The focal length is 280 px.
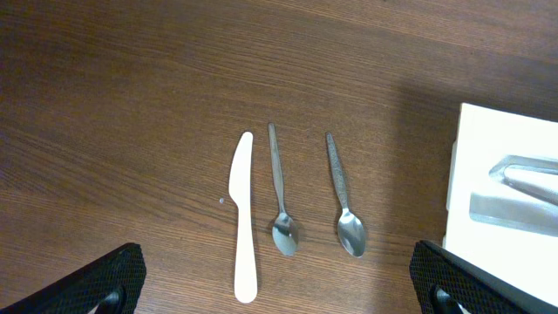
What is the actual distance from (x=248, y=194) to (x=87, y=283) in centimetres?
23.4

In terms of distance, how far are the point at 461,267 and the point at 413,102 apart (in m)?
0.296

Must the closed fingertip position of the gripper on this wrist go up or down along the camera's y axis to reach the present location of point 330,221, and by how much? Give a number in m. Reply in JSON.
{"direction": "down", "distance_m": 0.033}

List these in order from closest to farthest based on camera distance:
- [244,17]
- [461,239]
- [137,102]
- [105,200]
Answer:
[461,239] < [105,200] < [137,102] < [244,17]

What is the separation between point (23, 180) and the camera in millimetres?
295

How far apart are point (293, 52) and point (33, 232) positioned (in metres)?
0.339

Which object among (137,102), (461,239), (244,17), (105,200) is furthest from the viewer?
(244,17)

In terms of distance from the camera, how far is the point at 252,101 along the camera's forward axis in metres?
0.323

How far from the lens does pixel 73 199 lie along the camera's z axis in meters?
0.294

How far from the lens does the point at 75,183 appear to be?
0.975 feet

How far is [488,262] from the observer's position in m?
0.296

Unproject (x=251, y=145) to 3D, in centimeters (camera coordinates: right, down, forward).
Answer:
(-3.2, -1.4, 31.3)

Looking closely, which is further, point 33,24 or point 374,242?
point 33,24

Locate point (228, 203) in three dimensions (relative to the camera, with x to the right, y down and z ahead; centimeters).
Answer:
(-5.4, 4.8, 30.0)

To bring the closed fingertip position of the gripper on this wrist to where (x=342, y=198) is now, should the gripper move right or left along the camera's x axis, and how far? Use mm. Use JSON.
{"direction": "right", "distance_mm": 68}

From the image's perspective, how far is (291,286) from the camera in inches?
11.30

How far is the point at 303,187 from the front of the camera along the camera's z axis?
30.7 cm

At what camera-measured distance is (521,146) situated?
316mm

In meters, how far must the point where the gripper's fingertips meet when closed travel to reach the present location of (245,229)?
0.206

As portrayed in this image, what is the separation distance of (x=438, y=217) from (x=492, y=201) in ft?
0.206

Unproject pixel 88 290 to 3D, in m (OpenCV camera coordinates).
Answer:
(-0.047, 0.033, 0.069)

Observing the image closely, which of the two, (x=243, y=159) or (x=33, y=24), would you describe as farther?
(x=33, y=24)

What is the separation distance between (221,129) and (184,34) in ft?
0.417

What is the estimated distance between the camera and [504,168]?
31.3 centimetres

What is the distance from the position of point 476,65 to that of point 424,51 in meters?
0.067

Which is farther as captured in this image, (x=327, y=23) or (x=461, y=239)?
(x=327, y=23)

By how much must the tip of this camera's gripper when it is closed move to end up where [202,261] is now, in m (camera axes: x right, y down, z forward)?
(-0.078, 0.072, 0.193)
